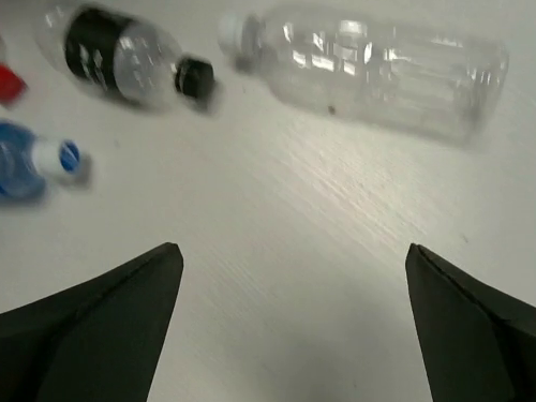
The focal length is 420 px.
As the wrist camera sees it, which direction, left or right, takes the gripper away from contact with the blue-labelled bottle at 12,162?
Answer: right
If a vertical line through the gripper splits the frame and I delete the piece holding the blue-labelled bottle at 12,162, is it the right or left piece that gets deleted?
Answer: left
